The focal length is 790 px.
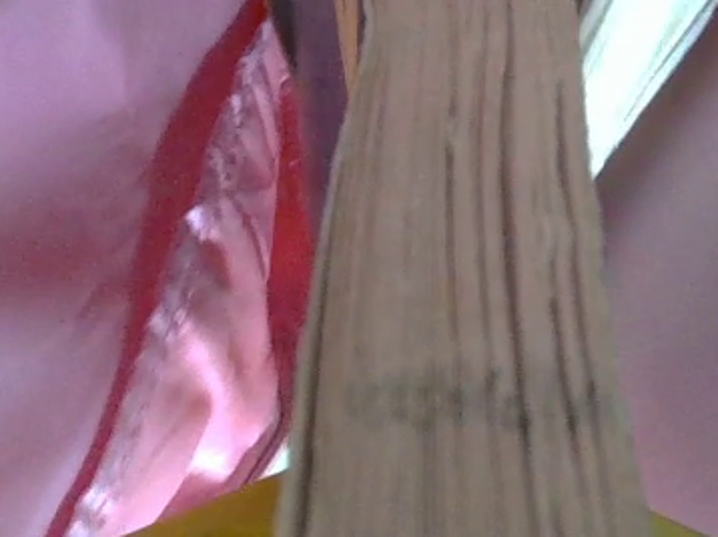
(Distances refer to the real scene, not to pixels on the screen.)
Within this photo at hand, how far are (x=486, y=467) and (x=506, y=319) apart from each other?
0.011 meters

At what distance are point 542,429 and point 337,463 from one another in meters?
0.015

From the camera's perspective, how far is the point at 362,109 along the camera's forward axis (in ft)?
0.224

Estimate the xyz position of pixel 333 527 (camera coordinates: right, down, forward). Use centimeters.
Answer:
(-0.2, 1.8, 5.6)

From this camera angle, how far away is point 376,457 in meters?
0.058

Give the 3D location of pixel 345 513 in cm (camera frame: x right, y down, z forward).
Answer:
(-0.1, 1.7, 5.6)

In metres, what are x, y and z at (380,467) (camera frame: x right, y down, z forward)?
(0.002, 0.014, 0.057)

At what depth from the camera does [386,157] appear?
0.217 feet

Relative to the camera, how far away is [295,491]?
2.25 inches

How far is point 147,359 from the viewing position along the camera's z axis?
222 mm

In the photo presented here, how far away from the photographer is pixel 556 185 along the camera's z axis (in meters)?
0.066

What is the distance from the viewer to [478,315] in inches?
2.40

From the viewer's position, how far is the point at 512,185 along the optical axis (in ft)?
0.214

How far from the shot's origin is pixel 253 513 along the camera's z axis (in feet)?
0.249
